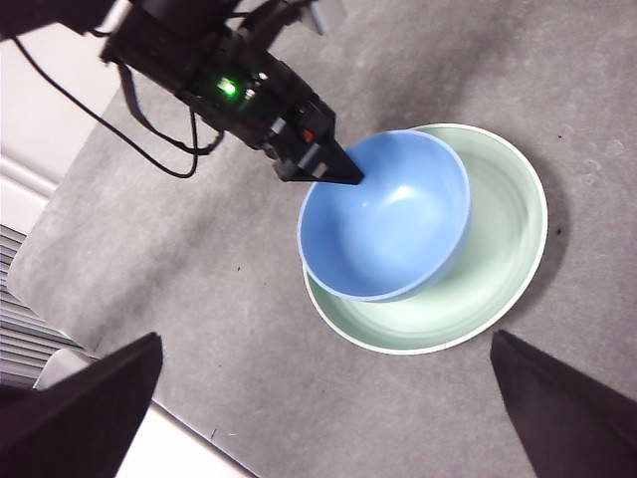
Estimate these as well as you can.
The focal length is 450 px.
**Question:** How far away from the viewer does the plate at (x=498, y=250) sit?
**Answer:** 33.8 cm, roughly.

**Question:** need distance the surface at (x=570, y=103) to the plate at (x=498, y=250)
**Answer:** 13.5 cm or so.

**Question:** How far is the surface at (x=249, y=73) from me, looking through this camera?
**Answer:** I'd estimate 29.6 cm.

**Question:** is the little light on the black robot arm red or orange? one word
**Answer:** Green

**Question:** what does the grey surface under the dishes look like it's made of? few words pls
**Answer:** Concrete or stone

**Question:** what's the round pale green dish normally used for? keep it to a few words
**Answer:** Serving food

